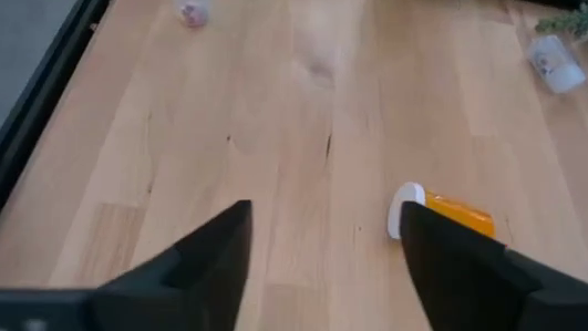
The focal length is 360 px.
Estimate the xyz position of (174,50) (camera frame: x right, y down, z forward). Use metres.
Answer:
(-0.116, -0.112, 0.344)

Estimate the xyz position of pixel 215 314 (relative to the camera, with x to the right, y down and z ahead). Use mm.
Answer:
(-16, 31, 74)

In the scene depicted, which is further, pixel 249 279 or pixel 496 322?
pixel 249 279

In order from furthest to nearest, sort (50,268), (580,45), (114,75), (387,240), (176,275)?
(580,45)
(114,75)
(387,240)
(50,268)
(176,275)

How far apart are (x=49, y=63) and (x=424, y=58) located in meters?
0.374

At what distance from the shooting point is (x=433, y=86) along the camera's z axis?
0.381 metres

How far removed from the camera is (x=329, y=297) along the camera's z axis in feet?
0.857

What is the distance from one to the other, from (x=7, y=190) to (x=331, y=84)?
0.285m

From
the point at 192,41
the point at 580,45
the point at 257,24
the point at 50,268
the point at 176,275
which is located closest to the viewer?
the point at 176,275

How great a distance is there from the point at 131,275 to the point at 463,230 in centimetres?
7.3

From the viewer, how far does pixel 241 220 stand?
9.2 centimetres

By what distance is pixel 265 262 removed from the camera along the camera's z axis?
0.265 m

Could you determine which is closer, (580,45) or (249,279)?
(249,279)

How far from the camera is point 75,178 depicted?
0.271 m

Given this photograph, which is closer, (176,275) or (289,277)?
(176,275)

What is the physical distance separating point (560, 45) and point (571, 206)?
18.8cm

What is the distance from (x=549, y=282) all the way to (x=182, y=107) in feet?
0.982

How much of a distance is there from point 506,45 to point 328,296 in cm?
38.0

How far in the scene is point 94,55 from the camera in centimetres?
32.6

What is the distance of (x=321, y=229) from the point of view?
11.21 inches

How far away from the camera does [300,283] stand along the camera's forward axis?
262mm

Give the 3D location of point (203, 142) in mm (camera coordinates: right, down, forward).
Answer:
(-77, -20, 303)

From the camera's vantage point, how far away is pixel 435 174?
32.8 centimetres
